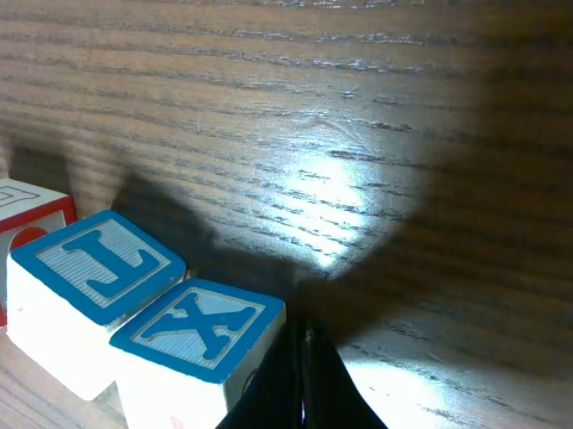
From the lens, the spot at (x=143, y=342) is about 8.1 cm away.
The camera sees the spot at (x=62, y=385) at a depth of 17.0 cm.
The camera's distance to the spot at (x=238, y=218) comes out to 9.3 cm.
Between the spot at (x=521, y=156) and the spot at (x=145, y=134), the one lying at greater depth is the spot at (x=145, y=134).
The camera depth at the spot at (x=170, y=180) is 9.8 cm.
